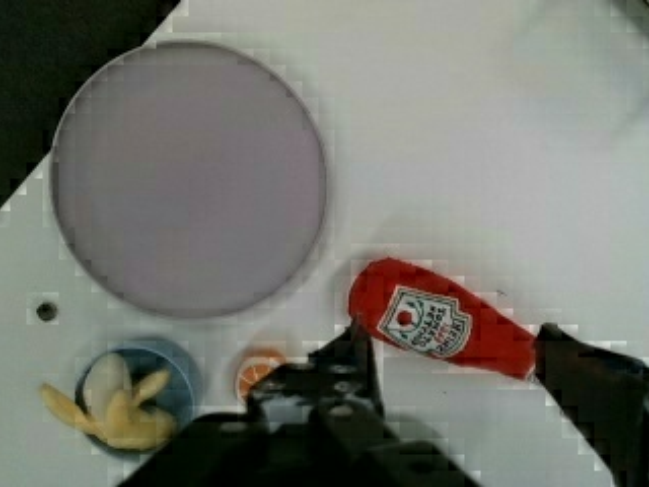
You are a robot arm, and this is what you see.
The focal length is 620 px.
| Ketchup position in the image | (439,323) |
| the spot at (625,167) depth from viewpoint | 0.59 m |
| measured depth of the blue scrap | No blue scrap visible |
